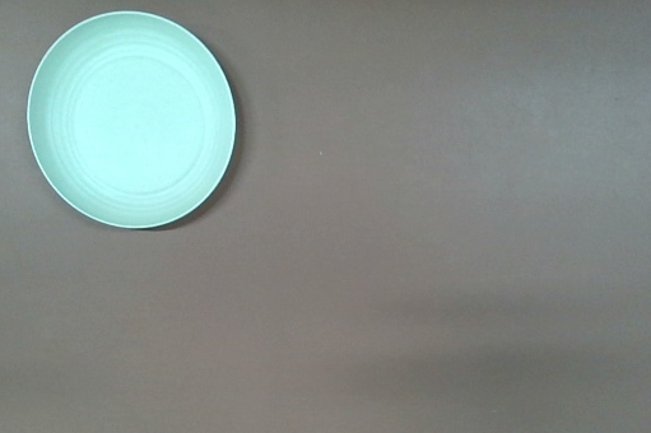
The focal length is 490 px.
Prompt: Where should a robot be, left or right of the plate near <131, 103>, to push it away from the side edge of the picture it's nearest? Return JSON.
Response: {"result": "left"}

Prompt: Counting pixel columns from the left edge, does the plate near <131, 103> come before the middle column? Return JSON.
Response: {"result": "yes"}

